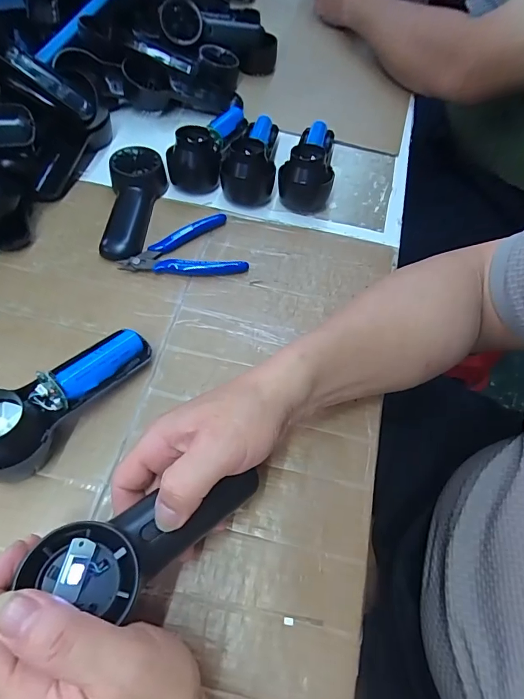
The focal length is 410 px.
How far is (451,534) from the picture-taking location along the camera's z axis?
317mm

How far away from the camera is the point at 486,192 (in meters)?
0.663

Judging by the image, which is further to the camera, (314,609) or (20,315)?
(20,315)

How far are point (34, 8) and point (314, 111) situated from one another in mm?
436

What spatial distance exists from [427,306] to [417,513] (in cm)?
29.1

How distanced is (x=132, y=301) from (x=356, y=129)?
509 millimetres

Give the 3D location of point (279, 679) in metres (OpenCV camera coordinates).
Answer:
(0.011, 0.204, 0.252)

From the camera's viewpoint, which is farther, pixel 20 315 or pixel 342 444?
pixel 20 315

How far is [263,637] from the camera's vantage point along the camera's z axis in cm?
26.2

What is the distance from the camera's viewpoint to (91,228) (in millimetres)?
438

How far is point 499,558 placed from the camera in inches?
11.11

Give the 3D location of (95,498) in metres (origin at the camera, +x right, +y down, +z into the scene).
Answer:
(-0.122, 0.109, 0.300)

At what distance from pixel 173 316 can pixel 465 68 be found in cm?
47.7

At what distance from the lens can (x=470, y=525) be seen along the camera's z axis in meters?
0.312

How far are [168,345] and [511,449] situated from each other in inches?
11.83

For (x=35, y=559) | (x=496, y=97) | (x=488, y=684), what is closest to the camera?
(x=35, y=559)

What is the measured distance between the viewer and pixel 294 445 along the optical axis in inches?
12.90

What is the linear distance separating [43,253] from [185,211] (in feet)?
0.511

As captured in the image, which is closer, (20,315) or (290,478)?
(290,478)

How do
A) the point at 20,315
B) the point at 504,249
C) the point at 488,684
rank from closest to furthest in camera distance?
1. the point at 488,684
2. the point at 504,249
3. the point at 20,315

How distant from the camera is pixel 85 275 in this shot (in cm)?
40.4

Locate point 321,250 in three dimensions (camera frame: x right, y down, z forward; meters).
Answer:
(0.065, -0.106, 0.441)

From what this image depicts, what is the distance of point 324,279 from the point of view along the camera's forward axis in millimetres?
420
